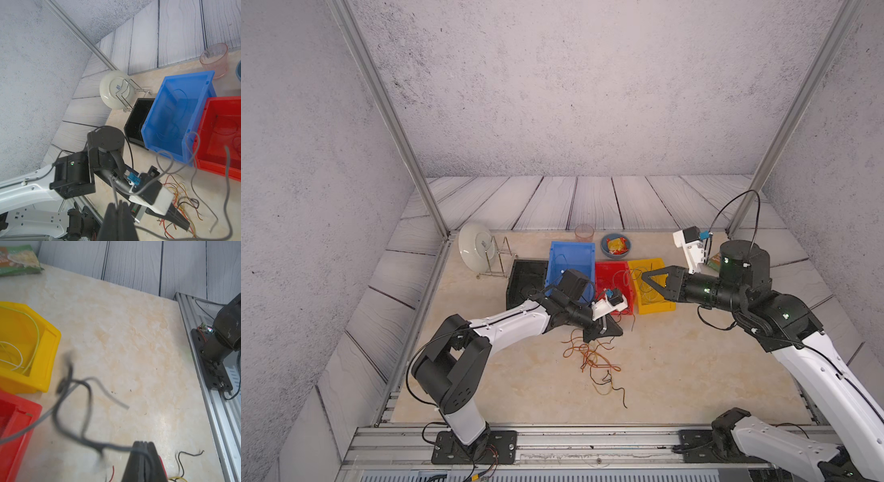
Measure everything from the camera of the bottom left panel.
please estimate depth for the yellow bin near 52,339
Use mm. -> 231
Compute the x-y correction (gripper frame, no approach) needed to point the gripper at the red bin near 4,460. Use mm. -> 142 to the left, 56 down
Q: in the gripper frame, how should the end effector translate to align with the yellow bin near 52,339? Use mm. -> 149 to the left, 26 up
